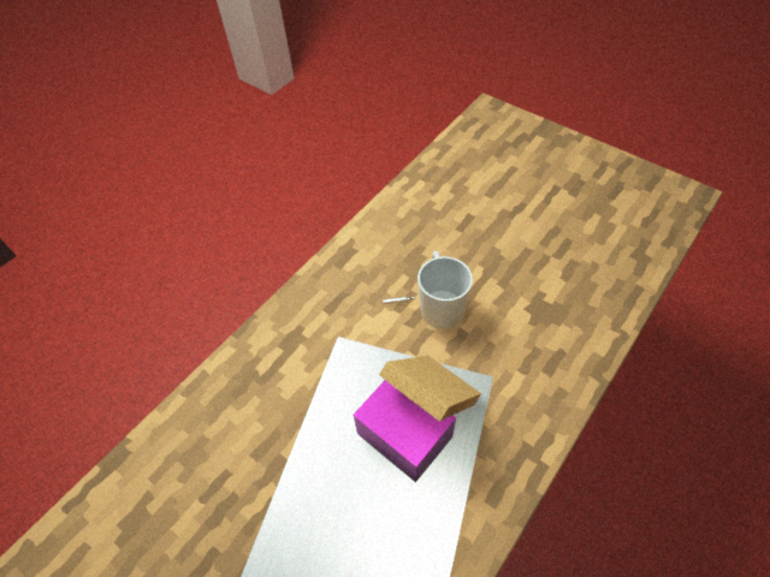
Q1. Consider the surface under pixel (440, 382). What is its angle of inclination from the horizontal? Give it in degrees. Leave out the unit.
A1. 52

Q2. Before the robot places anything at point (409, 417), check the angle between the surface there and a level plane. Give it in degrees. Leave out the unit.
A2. 0

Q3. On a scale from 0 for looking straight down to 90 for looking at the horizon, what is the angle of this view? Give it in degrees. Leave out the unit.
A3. 35

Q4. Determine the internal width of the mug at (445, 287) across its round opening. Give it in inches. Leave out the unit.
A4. 3.0

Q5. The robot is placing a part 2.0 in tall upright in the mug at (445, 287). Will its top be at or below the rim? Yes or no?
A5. yes

